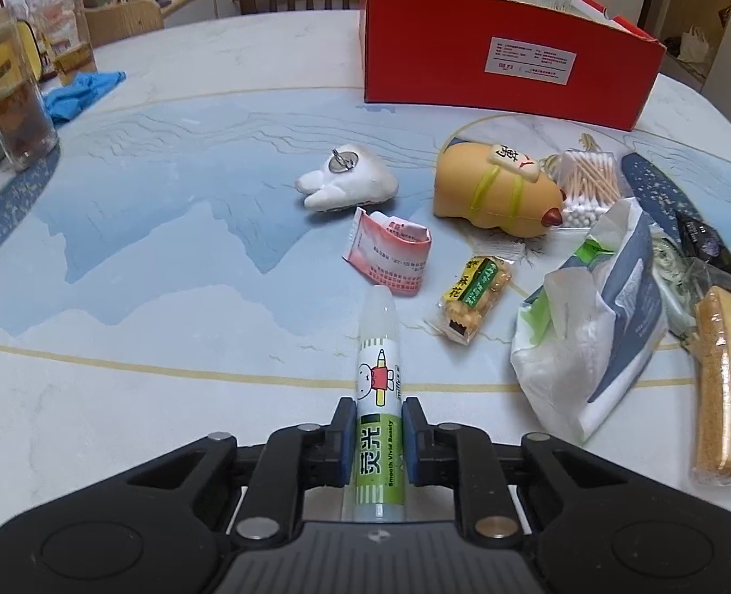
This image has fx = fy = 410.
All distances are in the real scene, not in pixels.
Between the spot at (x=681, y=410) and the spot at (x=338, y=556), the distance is 21.2 cm.
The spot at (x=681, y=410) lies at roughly 16.7 cm from the camera.
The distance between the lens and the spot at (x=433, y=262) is 22.3 cm.
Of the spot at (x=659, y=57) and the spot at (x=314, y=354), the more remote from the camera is the spot at (x=659, y=57).
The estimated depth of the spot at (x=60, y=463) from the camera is 14.8 cm.
